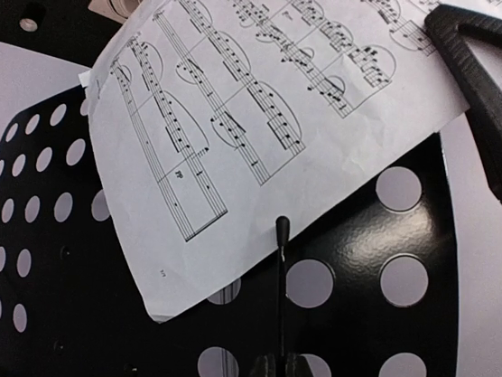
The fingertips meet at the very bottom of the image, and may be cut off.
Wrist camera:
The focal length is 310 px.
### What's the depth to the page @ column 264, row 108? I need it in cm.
From the lens, the page @ column 264, row 108 is about 14.1 cm away.

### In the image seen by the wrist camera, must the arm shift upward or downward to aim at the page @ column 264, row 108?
Seen from the hand camera, aiming at the page @ column 264, row 108 calls for a shift up.

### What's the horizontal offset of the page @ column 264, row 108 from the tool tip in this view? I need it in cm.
With respect to the gripper tips, the lateral displacement of the page @ column 264, row 108 is 0.8 cm to the left.

